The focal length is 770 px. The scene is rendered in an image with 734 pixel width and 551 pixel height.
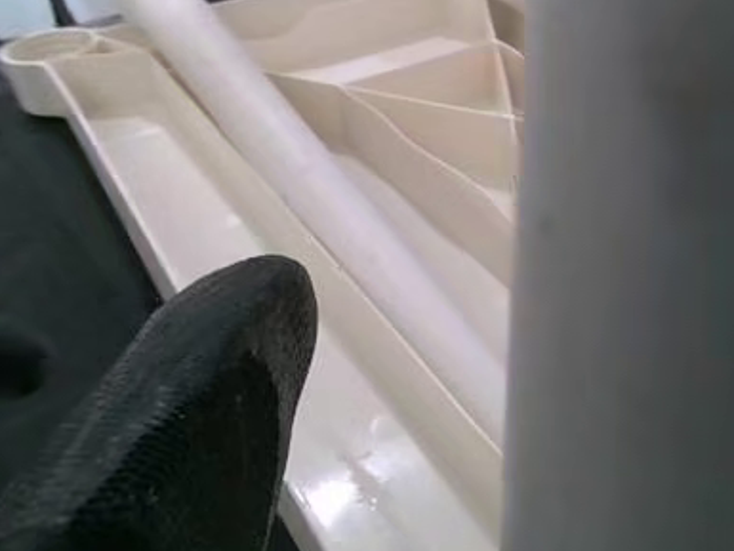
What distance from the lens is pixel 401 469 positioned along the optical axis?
264 millimetres

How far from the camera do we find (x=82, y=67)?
18.83 inches

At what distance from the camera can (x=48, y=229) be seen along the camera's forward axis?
0.431 meters

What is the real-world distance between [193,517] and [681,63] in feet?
0.211

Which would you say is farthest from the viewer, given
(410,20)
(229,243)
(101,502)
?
(410,20)

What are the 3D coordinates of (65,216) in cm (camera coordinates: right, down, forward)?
(-16.1, -3.3, 43.9)

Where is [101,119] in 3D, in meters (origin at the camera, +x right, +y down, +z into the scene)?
(-0.157, -0.095, 0.478)

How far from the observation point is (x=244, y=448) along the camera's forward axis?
0.079 metres

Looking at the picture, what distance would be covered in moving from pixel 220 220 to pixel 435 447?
0.625ft

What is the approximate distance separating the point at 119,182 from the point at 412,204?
0.490 ft

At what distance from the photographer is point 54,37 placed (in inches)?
20.26

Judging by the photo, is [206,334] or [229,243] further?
[229,243]

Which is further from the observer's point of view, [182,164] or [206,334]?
[182,164]

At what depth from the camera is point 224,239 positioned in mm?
387

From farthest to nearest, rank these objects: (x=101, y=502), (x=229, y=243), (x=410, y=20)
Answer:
1. (x=410, y=20)
2. (x=229, y=243)
3. (x=101, y=502)

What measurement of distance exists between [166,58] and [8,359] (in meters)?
0.348

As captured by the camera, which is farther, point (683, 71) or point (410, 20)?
point (410, 20)

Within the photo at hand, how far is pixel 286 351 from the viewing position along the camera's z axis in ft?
0.301

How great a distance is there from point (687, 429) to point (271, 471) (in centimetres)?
4.3

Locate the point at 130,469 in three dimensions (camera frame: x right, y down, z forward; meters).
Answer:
(-0.018, 0.015, 0.066)

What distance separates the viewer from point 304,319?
0.327ft

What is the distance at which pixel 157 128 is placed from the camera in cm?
47.6
